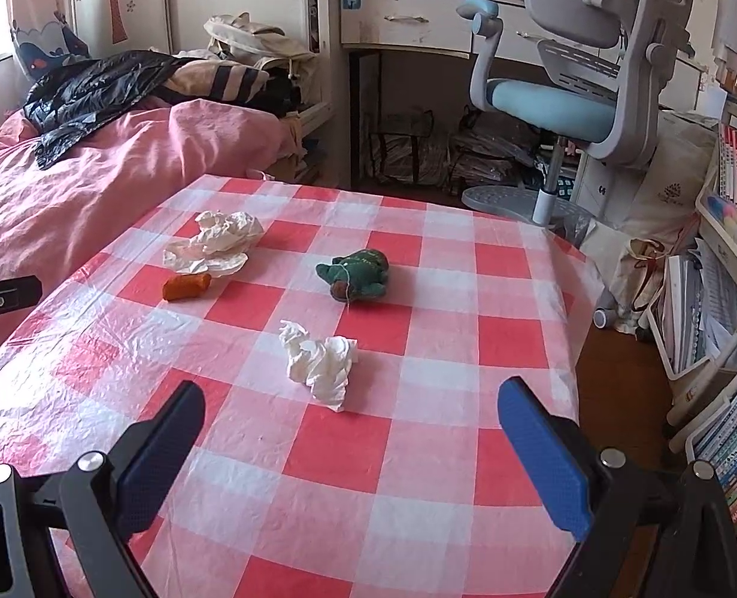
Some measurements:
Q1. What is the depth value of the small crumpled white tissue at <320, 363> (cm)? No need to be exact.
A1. approx. 24 centimeters

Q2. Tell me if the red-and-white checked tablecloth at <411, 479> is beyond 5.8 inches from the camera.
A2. yep

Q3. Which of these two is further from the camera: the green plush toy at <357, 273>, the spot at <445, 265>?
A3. the spot at <445, 265>

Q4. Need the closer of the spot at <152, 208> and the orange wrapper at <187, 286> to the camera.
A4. the orange wrapper at <187, 286>

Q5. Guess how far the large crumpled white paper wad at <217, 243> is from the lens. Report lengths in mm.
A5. approx. 340 millimeters

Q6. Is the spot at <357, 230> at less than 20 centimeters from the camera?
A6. nope

